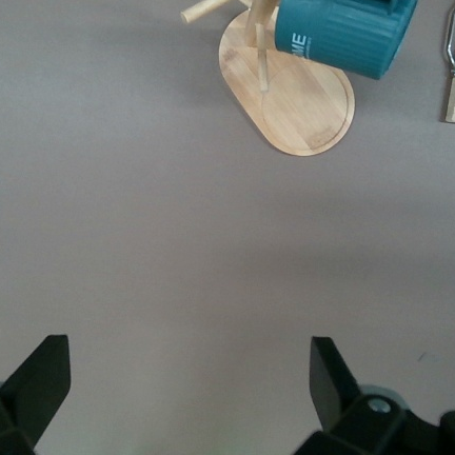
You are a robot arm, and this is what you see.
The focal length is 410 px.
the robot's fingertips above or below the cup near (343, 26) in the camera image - Below
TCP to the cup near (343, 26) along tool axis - 6.8 in
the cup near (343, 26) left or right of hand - Right
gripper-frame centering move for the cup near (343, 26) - 4.4 in to the right; 7.5 in up
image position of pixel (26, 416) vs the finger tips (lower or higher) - Lower
